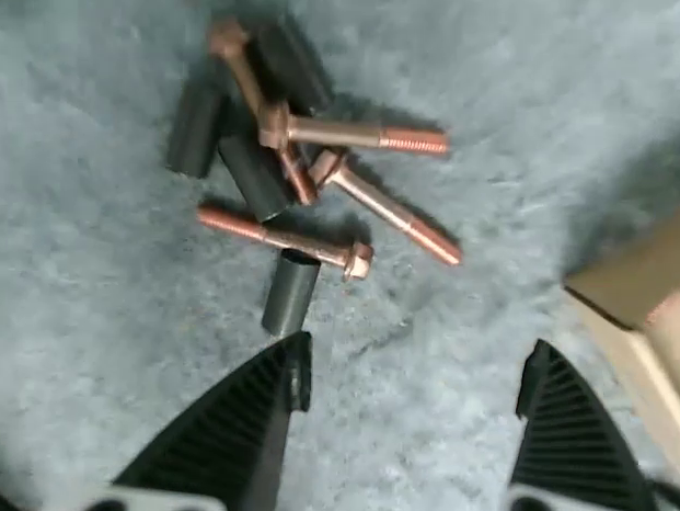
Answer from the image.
What's the distance from my viewpoint to the bolt located at (281, 234) in metres? Leave out the unit.
Answer:
0.205
Which of the box located at (636, 287) and the spot at pixel (195, 484) is at the greater distance from the camera?
Answer:
box located at (636, 287)
From where the camera is, is the spot at pixel (311, 464) the more distant one compared to the spot at pixel (652, 32)?
Answer:
Yes
Find the depth of the spot at pixel (636, 422). In metres, please. Leave out the unit.
Answer:
0.229
Let me know the depth of the spot at pixel (457, 165). In metres, please. Leave out the unit.
Answer:
0.204
